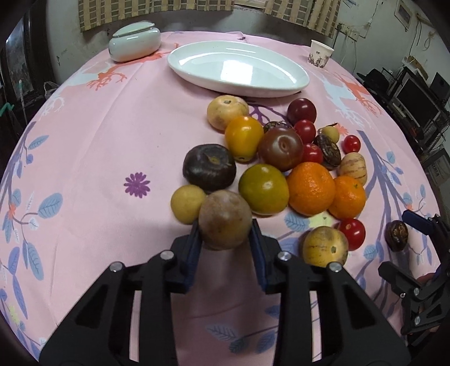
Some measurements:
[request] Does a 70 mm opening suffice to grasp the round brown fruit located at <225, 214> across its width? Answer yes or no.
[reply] yes
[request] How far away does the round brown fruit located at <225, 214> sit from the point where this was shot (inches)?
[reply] Close to 3.9 in.
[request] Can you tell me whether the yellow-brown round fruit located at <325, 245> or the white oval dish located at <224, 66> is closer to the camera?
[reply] The yellow-brown round fruit is closer to the camera.
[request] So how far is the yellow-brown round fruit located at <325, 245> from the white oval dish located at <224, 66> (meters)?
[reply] About 0.323 m, straight-line.
